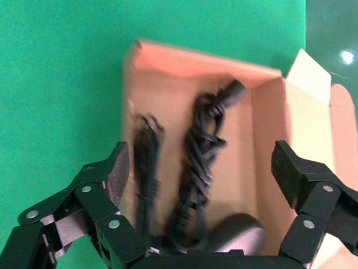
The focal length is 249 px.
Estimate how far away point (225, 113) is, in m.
0.310
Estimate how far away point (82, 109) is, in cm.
23.4
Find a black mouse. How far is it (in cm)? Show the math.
Position in the image: (236, 233)
Edges: (210, 231), (264, 235)
Size in pixels = sqrt((264 - 210)**2 + (235 - 231)**2) = 54 px
Real size ~ 6.3 cm
Depth = focal length * real size / size in pixels = 249 * 6.3 / 54 = 29.1 cm
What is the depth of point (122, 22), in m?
0.262
